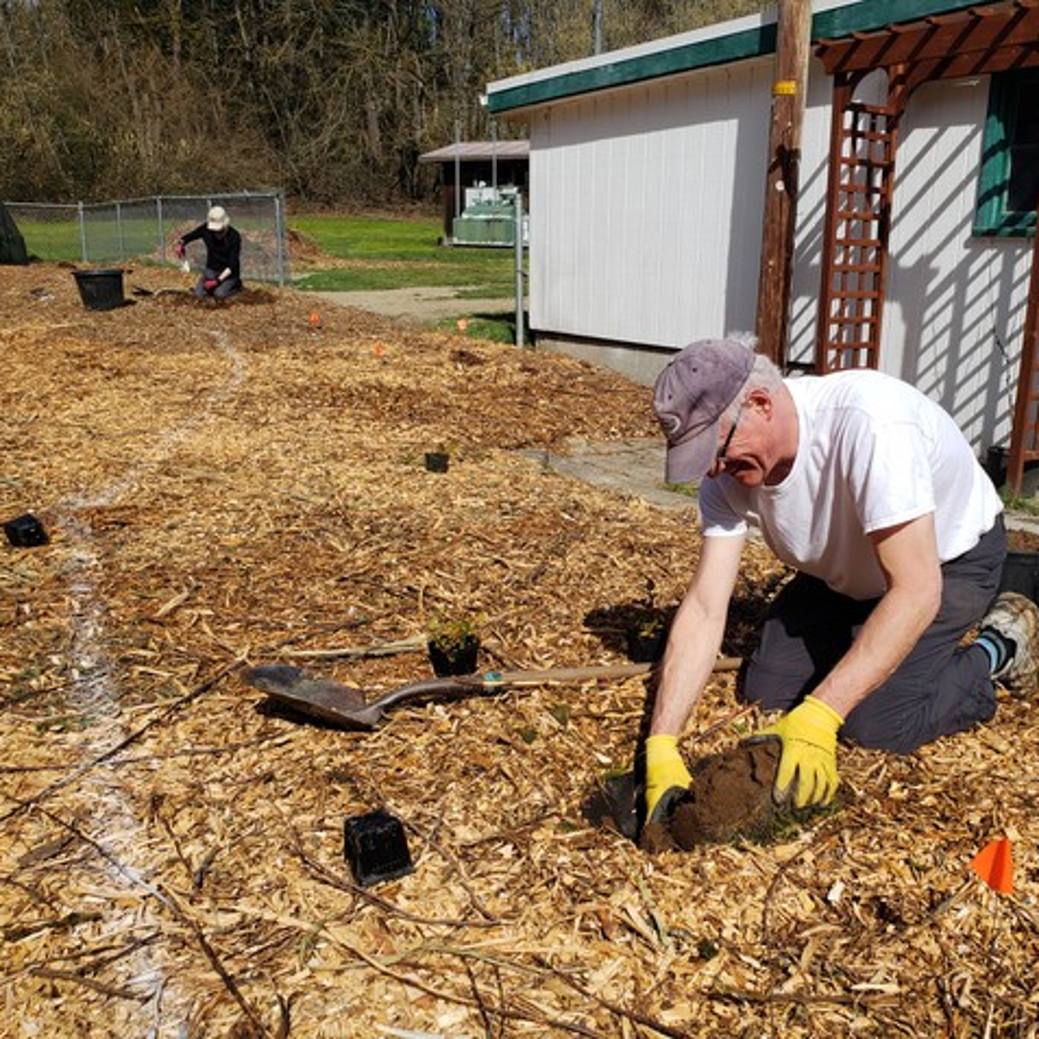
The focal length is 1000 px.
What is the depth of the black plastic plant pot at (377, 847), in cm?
237.5
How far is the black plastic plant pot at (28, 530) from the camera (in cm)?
460.2
